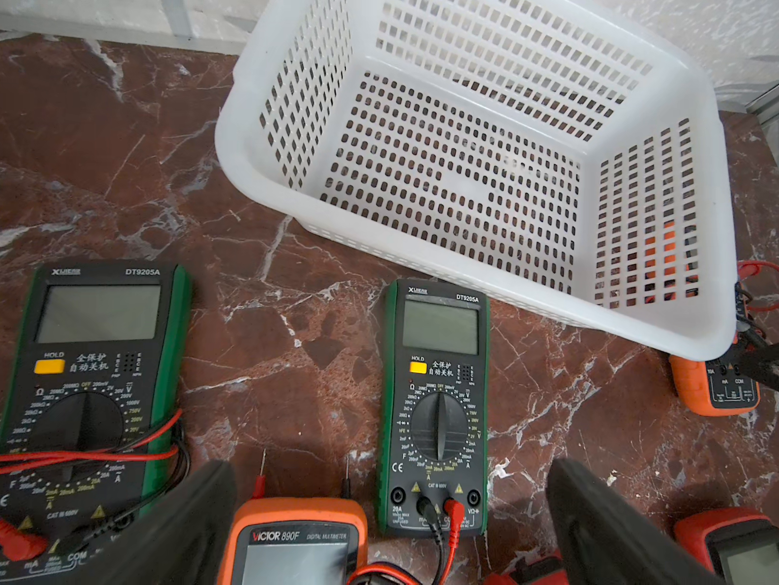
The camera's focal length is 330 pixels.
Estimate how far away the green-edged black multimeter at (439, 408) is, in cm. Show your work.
Actual span ~ 7.8 cm
Edge pixels: (383, 408), (485, 409)
Apparent span = sqrt((485 - 383)**2 + (409 - 408)**2) = 102 px
Depth = focal length * actual span / apparent span = 330 * 7.8 / 102 = 25.2 cm
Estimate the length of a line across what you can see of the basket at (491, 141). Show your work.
Actual span ~ 35.8 cm
Edge pixels: (247, 44), (732, 219)
Apparent span = sqrt((732 - 247)**2 + (219 - 44)**2) = 516 px
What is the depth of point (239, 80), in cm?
18.2
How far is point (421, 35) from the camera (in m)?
0.314
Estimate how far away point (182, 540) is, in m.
0.074
